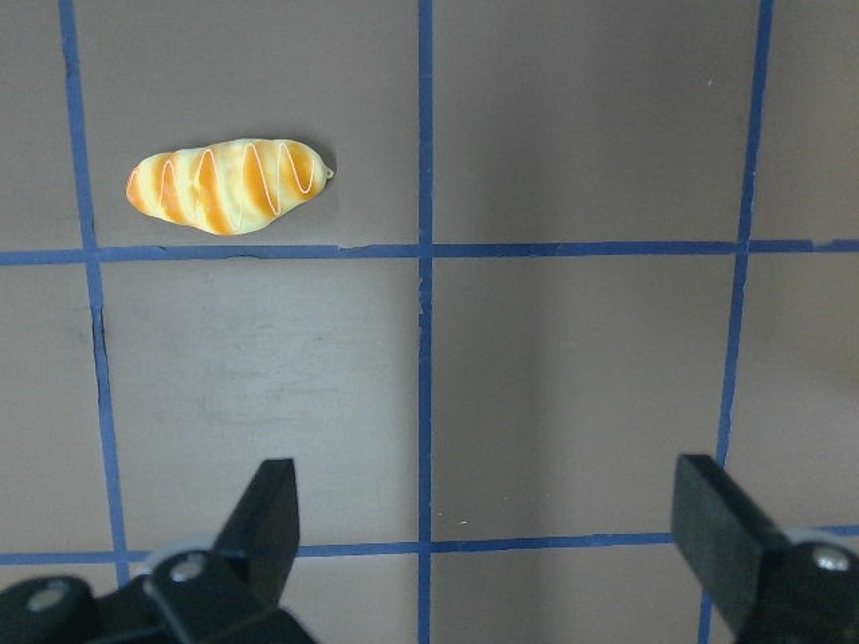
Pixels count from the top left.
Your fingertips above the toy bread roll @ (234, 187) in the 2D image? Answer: No.
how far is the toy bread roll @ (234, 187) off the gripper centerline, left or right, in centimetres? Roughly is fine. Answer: Lining my fingers up with the toy bread roll @ (234, 187) takes a sideways move of 15cm to the left.
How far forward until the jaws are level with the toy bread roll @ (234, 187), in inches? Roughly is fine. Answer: Along where the gripper points, the separation between its tips and the toy bread roll @ (234, 187) is 11in.
